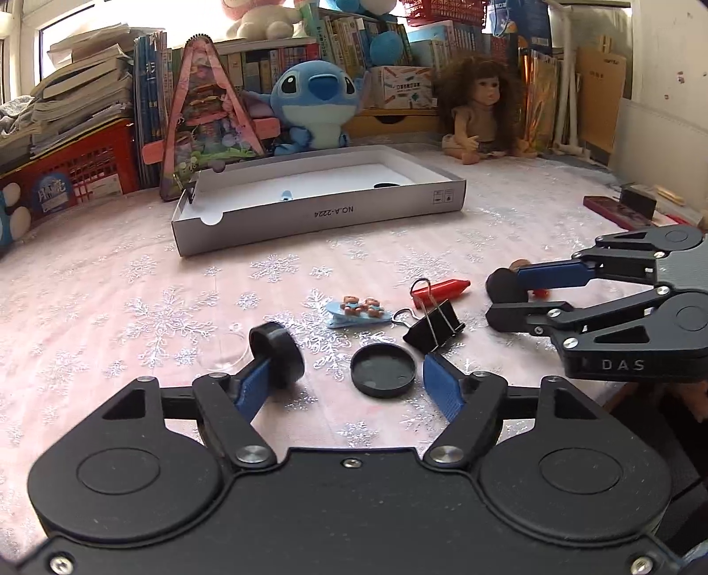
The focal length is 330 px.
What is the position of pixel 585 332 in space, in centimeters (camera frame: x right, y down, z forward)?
(11.3, 2.6, 12.9)

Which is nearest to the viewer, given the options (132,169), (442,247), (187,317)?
(187,317)

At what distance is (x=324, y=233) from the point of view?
0.982 ft

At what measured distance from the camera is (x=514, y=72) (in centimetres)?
65.5

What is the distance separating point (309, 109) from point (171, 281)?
0.352 meters

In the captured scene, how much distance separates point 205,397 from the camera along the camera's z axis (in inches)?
3.18

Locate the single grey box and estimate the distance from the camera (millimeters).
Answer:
[319, 221], 299 millimeters

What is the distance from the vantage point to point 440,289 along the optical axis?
0.687 ft

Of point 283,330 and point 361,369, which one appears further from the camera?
point 361,369

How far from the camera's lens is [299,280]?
240mm

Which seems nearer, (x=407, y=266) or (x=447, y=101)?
(x=407, y=266)

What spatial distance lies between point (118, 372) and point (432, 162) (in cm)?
54.0

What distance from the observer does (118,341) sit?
18.0 centimetres

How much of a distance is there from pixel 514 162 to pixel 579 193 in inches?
6.50

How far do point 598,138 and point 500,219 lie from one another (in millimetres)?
665

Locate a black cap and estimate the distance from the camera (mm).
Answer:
[277,354], 137 mm

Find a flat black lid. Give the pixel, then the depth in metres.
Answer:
(383, 369), 0.163 metres

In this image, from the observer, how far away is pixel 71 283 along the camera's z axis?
9.44 inches

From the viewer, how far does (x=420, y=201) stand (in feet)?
1.068

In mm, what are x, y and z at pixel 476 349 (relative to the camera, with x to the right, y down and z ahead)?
(71, 41, 177)

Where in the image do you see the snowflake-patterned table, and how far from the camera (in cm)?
(133, 283), 23.8 cm
